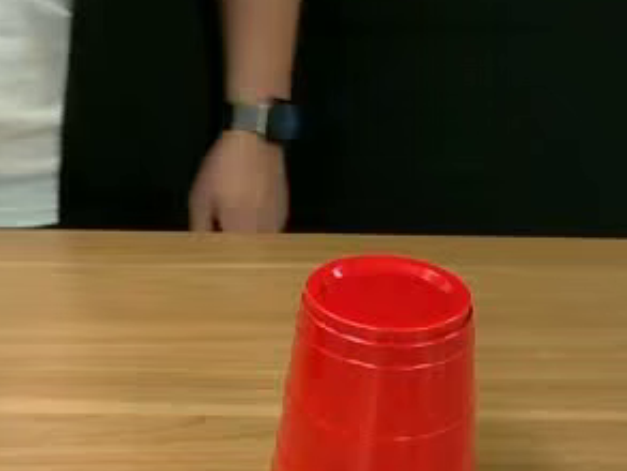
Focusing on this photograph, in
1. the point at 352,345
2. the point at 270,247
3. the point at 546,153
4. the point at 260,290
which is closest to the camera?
the point at 352,345

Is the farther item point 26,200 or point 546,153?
point 546,153

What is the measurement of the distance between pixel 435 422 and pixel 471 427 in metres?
0.026

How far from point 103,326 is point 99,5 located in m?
0.260

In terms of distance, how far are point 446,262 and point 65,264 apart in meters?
0.272

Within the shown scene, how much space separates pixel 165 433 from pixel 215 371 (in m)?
0.062

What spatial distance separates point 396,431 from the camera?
293mm

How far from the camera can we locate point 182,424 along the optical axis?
1.362ft

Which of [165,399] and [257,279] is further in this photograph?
[257,279]

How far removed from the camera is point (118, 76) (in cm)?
64.1

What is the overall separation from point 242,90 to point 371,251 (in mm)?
171

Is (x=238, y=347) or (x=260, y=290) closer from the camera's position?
(x=238, y=347)

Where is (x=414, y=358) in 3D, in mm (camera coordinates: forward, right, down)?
(285, 34, 42)

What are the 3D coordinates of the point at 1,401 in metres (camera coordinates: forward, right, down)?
(0.427, -0.166, 0.088)

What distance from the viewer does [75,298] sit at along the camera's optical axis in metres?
0.536

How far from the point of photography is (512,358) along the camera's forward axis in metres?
0.489

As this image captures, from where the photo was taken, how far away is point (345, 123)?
2.867 feet

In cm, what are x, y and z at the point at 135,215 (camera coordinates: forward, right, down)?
(68.7, -14.9, -1.7)

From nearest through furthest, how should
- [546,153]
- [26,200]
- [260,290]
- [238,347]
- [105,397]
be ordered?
[105,397]
[238,347]
[260,290]
[26,200]
[546,153]

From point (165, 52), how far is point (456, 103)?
0.354m

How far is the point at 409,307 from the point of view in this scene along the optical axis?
0.298 meters

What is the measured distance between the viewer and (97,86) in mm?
640

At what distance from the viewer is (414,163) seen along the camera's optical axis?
2.959 ft
